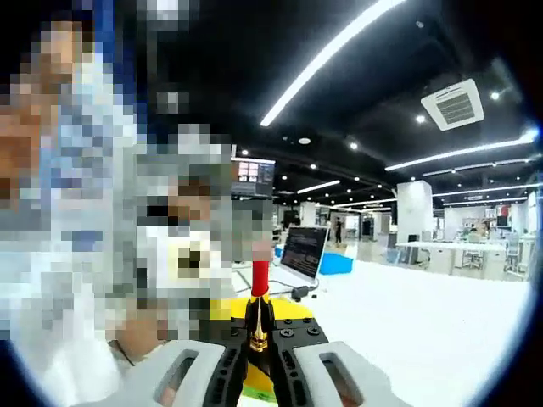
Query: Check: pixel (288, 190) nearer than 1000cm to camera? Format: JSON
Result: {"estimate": true}
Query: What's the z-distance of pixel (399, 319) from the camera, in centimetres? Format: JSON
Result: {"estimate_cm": 33.7}
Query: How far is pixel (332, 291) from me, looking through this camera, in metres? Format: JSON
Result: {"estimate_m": 0.644}
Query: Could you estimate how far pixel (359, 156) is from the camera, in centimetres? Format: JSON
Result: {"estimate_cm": 399.8}
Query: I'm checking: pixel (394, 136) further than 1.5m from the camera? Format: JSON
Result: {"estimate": true}
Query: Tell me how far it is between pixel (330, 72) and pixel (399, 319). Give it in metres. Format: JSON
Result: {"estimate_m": 2.750}
